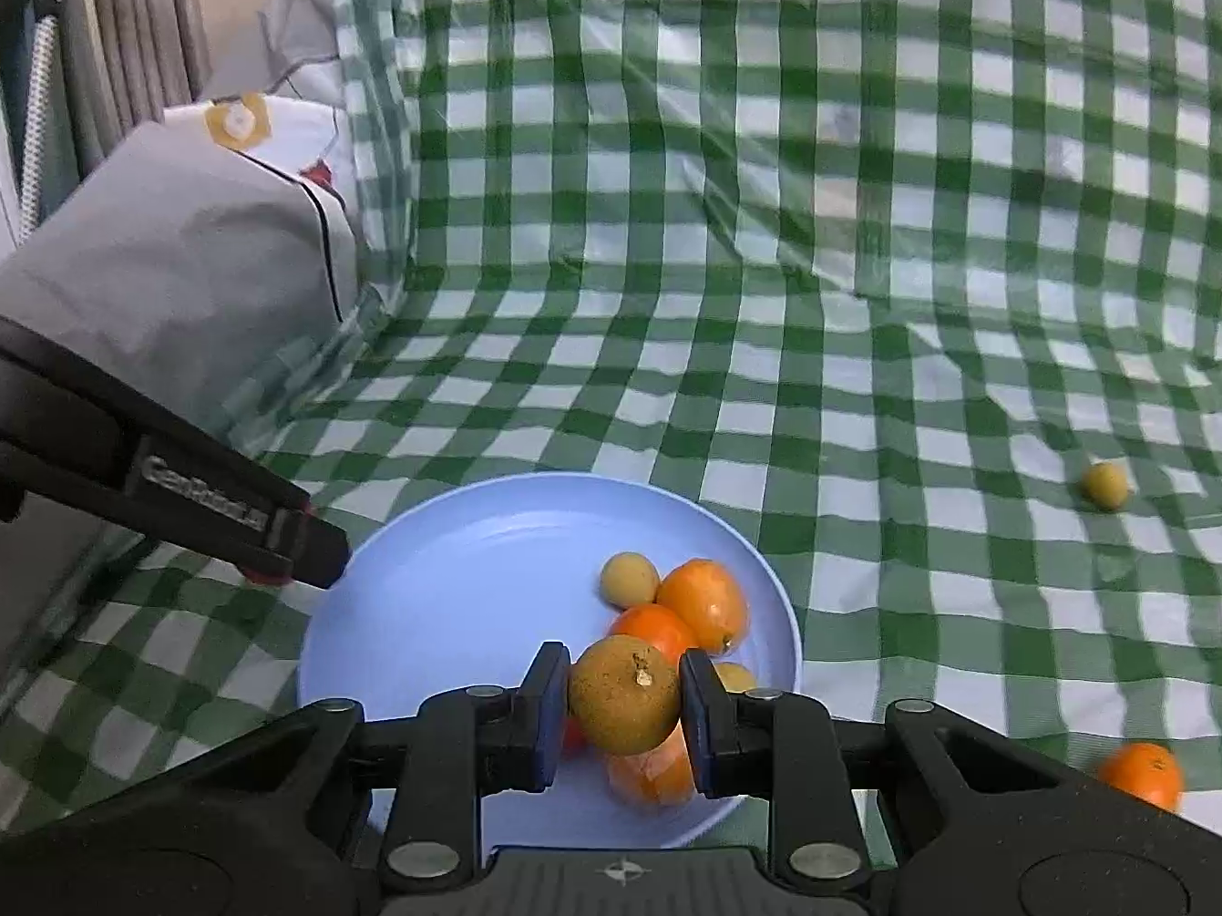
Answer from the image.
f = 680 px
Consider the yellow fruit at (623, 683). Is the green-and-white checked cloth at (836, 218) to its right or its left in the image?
Right.

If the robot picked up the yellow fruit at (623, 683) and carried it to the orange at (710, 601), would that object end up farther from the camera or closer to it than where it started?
Farther.

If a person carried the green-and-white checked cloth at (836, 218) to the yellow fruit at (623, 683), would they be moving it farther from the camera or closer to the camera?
Closer.

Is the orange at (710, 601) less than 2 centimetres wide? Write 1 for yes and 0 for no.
0

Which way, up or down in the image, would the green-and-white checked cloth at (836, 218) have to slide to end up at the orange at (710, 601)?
Down.

